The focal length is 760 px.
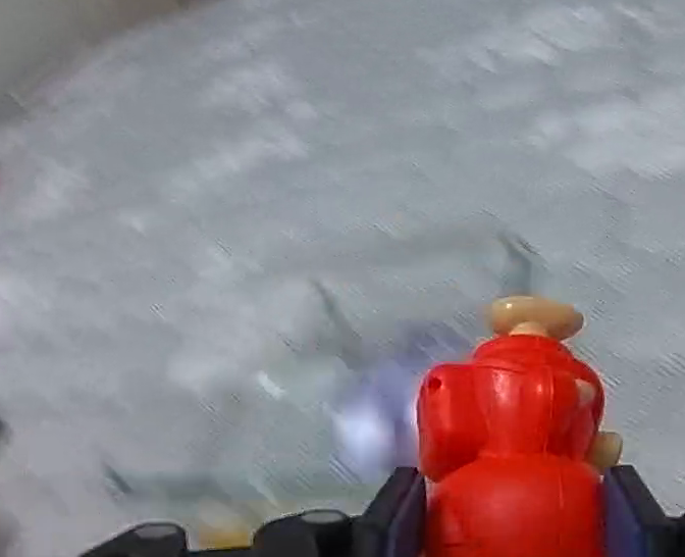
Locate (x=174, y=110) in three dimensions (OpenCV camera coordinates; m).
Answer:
(-0.218, -0.210, 0.934)

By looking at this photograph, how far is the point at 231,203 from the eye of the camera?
62.1cm

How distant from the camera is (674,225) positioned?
1.175 ft

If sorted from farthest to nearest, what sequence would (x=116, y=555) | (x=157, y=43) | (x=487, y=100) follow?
(x=157, y=43)
(x=487, y=100)
(x=116, y=555)

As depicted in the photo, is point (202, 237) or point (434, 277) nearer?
point (434, 277)

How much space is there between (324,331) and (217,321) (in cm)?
9.3

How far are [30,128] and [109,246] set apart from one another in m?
0.80

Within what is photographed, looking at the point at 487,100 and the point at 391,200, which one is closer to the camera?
the point at 391,200

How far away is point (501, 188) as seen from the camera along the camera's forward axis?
45.6cm

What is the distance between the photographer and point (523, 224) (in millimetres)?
414

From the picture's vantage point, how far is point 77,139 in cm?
106.7

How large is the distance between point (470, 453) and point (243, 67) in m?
0.87

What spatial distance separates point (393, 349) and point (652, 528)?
11.38 inches

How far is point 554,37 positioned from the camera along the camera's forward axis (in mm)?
609

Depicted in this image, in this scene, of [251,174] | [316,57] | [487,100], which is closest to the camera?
[487,100]

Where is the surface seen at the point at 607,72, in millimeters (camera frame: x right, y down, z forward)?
(189, -153, 518)

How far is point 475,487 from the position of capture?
0.421ft

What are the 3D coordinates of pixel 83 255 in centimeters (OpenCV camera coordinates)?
(-24.7, -2.3, 68.8)

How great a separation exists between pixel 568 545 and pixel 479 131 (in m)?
0.44

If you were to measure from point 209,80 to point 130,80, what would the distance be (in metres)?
0.31

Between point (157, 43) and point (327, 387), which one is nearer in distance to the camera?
point (327, 387)

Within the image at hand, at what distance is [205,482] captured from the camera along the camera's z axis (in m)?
0.37

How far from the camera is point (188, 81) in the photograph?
40.39 inches
